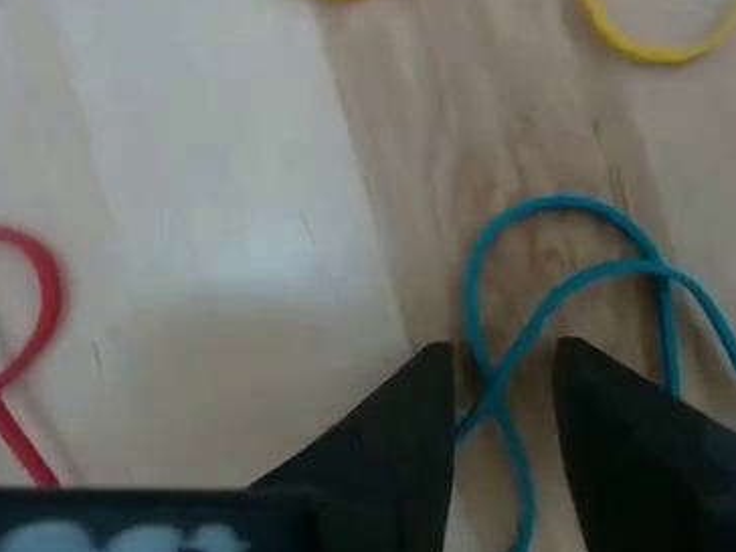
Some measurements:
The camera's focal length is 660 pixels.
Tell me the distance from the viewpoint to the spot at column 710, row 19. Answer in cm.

That's 9.1 cm.

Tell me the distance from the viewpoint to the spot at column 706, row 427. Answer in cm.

That's 6.9 cm.

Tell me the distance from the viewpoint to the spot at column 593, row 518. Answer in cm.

That's 8.5 cm.

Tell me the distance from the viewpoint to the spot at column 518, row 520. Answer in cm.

That's 10.2 cm.

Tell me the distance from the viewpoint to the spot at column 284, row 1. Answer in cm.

That's 10.2 cm.

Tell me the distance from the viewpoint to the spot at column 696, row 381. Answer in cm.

That's 9.6 cm.

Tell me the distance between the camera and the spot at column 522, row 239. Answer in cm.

Approximately 9.9 cm.

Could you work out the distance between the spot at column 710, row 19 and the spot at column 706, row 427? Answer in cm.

Best guess: 6.1 cm.

